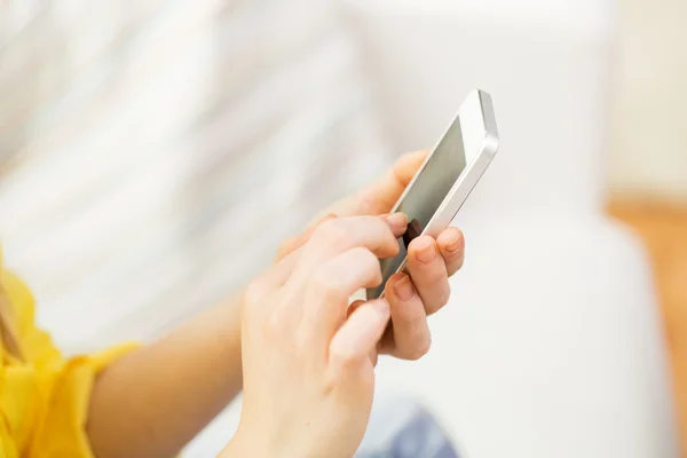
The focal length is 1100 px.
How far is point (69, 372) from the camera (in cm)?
65.7
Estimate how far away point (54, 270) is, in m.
0.741
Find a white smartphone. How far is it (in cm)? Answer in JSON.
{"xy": [445, 178], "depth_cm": 54.8}
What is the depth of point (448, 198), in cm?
53.2
